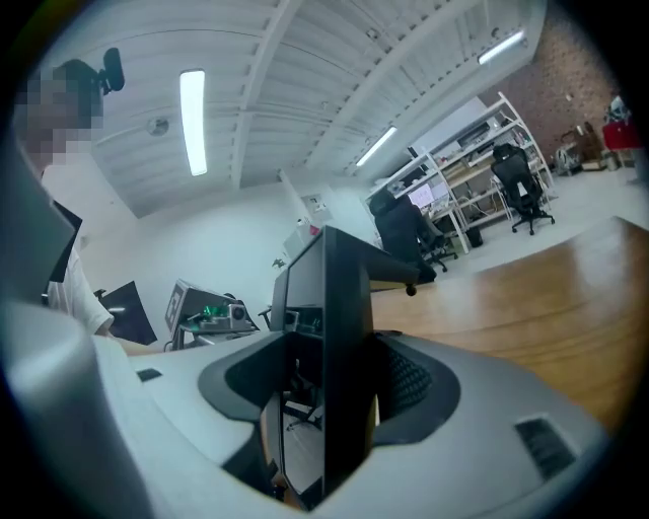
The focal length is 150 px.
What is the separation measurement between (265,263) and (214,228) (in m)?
0.987

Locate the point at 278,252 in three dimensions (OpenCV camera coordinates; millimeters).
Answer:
(-789, -53, 2493)

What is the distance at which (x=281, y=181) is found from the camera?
9.712 feet

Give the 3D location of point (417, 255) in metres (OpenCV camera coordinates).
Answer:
(0.604, -0.001, 0.917)

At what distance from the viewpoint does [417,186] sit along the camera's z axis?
2.841 metres

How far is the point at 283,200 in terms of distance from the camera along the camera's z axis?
2.834 m

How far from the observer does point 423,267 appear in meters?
0.860

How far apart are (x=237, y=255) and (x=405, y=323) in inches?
94.35

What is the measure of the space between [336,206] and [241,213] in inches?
74.08

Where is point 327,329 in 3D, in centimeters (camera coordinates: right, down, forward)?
(0.1, 3.9, 7.6)

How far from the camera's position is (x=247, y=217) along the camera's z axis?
2.393 m

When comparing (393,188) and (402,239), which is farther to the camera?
(393,188)

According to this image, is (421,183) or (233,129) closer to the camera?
(233,129)

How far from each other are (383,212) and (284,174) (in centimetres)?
238.7

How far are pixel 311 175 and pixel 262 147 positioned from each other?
50.67 inches

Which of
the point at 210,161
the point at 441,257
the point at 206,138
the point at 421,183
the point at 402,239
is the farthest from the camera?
the point at 421,183

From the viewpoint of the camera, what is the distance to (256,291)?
2.149 m

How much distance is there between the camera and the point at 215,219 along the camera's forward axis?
211.2 centimetres

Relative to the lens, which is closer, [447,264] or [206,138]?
[206,138]

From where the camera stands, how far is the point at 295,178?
2.852 metres

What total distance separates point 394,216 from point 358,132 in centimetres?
279.1

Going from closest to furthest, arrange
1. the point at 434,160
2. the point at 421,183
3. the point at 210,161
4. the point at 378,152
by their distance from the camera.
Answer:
1. the point at 210,161
2. the point at 434,160
3. the point at 421,183
4. the point at 378,152

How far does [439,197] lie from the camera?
2188 mm
